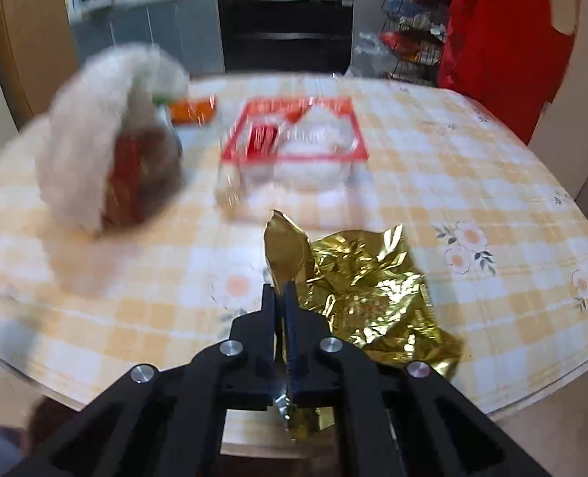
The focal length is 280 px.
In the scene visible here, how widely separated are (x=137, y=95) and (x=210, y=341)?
8.28 inches

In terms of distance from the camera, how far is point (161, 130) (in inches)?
9.81

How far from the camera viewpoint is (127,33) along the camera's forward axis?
1.01 m

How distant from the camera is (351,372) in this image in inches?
2.70

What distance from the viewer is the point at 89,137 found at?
0.16 m

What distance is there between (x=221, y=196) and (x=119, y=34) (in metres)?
1.49

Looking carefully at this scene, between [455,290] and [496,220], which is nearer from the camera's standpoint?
[455,290]

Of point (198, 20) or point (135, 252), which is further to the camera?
point (198, 20)

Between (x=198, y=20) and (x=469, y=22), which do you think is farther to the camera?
(x=198, y=20)

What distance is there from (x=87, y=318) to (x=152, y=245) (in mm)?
86

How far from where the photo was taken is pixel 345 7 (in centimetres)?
131.8

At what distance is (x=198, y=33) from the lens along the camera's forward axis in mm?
1518

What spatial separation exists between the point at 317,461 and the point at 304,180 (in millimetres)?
239

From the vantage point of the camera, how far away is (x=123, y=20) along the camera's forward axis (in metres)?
0.94

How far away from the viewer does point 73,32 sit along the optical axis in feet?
2.18

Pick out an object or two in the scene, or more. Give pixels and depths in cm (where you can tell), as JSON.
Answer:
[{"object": "crumpled gold foil wrapper", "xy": [358, 287]}, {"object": "red-bordered clear packet", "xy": [299, 136]}, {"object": "small orange packet", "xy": [191, 109], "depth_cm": 37.7}]

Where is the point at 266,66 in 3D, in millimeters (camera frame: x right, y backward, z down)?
(-185, -1736, -1231)

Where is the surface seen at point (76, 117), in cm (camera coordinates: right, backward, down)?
(-18.0, -16.6, -9.9)
